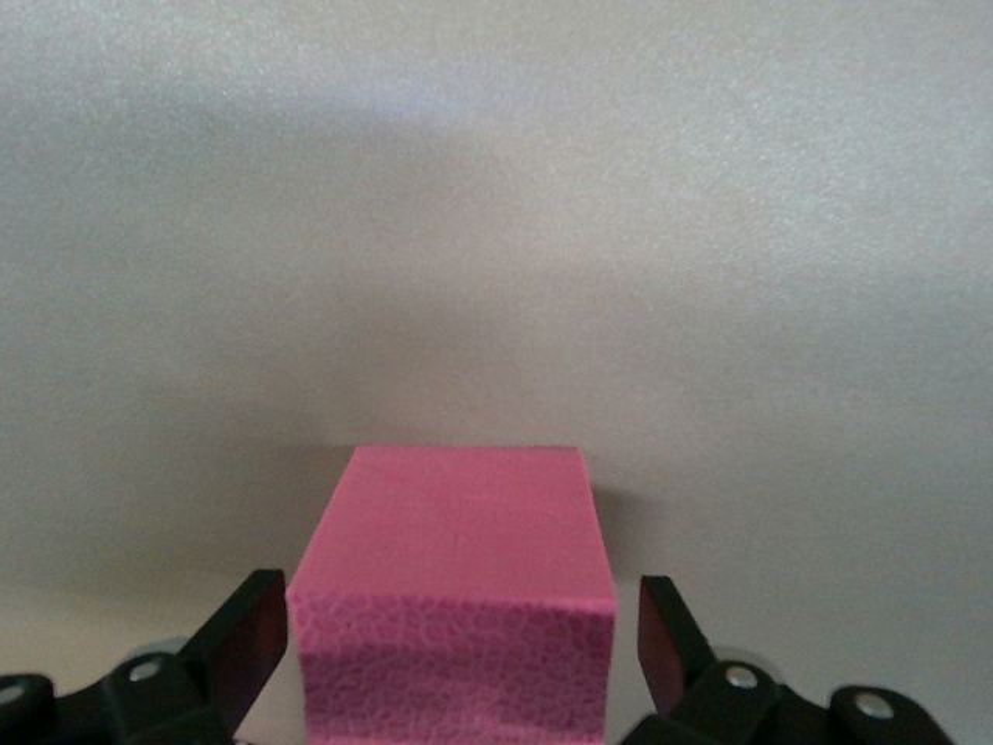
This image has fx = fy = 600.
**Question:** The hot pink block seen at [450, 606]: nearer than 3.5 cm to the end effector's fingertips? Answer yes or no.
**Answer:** no

